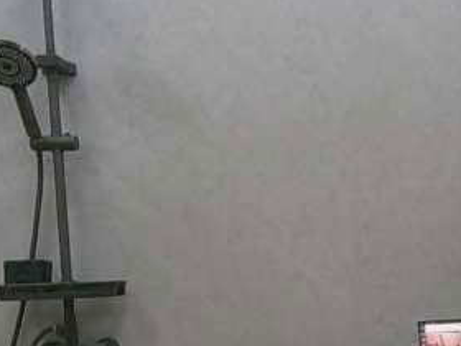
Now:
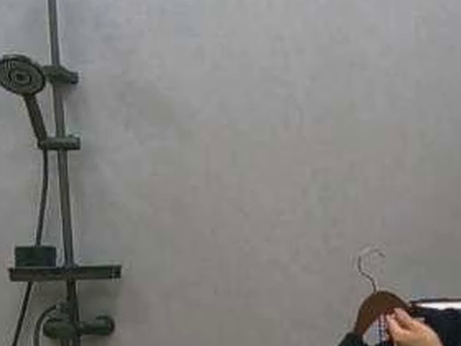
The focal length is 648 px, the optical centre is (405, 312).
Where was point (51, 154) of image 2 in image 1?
[46, 155]
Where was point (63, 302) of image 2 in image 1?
[60, 323]
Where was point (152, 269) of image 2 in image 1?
[160, 285]
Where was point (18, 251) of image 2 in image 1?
[9, 266]
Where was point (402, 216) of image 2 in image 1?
[443, 222]
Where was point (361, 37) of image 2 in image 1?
[396, 18]
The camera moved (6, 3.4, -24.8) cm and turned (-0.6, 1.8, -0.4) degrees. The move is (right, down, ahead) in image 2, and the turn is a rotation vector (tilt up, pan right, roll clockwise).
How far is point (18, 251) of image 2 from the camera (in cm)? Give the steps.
In image 1: (9, 266)
Lens distortion: too large to triangulate
Estimated depth ≈ 172.3 cm
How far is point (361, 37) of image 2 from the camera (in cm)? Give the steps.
In image 1: (396, 18)
Lens distortion: small
Without the rotation = (396, 18) rotated by (0.6, -1.8, 0.4) degrees = (378, 9)
Shift in y = 9 - 37 = -28 px
Pixels from centre = 9 - 312 = -303 px
Depth = (focal length · move down - pixels from centre · move ahead) / shift = (648 · 3.4 - (-303) · (-24.8)) / (-28) = (2203.2 - 7514.4) / (-28) = -5311.2 / (-28) = 189.7 cm
